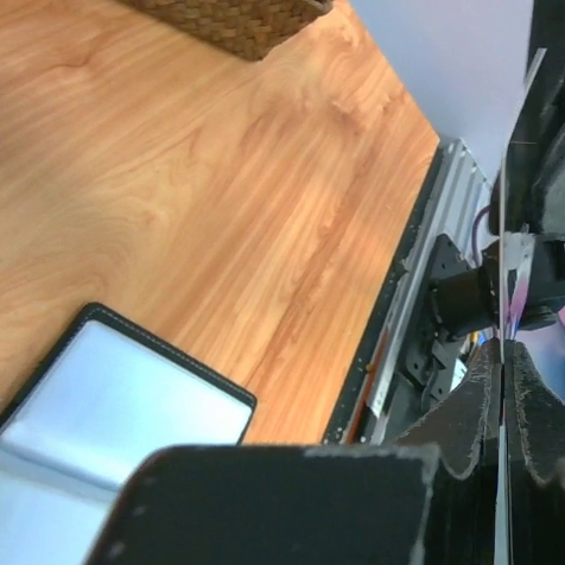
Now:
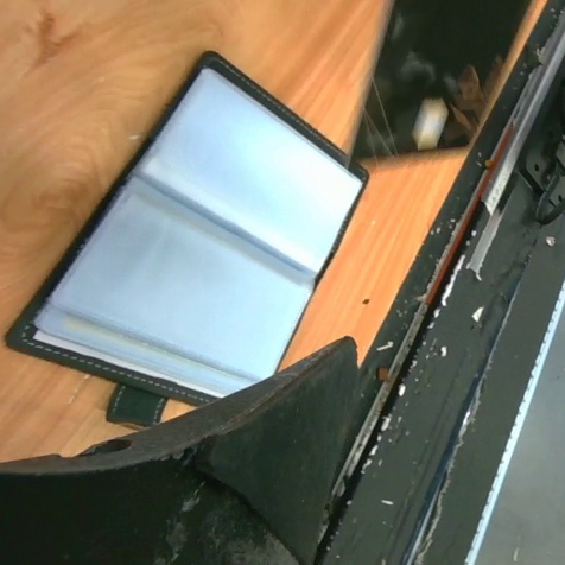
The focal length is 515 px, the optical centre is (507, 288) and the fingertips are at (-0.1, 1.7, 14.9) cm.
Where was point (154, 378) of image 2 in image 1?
out of view
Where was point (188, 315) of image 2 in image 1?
out of view
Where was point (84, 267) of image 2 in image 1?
out of view
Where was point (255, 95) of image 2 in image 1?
[139, 338]
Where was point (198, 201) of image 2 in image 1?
[70, 461]
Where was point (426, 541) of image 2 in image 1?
out of view
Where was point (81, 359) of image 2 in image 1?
out of view
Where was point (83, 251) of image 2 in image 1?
out of view
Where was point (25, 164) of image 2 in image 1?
out of view
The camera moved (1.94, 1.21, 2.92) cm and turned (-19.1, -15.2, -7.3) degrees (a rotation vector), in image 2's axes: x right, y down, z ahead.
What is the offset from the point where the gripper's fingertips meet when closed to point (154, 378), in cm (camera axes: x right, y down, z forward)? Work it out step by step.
In image 1: out of view, so can't triangulate
Depth by eye ≈ 22.7 cm
Right of the camera ≈ -15.8 cm
Down from the camera ≈ 4.0 cm
Offset = (right, down, depth) - fingertips = (-15.8, 4.0, 22.7) - (-0.1, 1.7, 14.9) = (-15.7, 2.3, 7.8) cm
Would closing now pinch that exact spot? no
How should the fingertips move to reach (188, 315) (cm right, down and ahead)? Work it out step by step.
In image 1: out of view, so can't triangulate
Depth by eye ≈ 23.4 cm
Right of the camera ≈ -14.7 cm
Down from the camera ≈ 1.2 cm
Offset = (right, down, depth) - fingertips = (-14.7, 1.2, 23.4) - (-0.1, 1.7, 14.9) = (-14.6, -0.5, 8.5) cm
Would closing now pinch that exact spot? no
